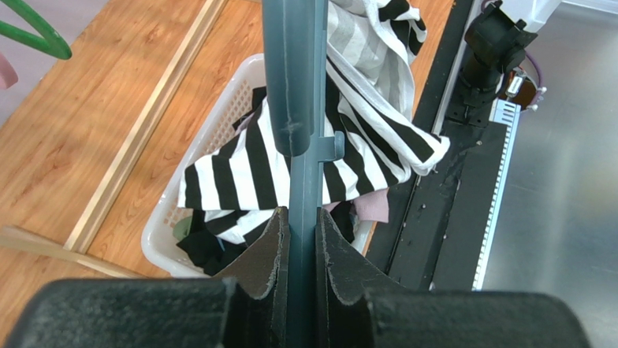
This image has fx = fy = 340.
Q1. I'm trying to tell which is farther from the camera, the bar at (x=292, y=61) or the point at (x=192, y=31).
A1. the point at (x=192, y=31)

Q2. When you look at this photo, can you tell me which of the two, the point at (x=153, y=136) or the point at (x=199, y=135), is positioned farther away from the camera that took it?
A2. the point at (x=153, y=136)

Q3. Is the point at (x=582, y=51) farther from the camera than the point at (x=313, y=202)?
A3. yes

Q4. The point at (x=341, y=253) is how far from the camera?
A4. 9.3 cm

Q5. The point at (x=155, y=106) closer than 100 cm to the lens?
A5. yes

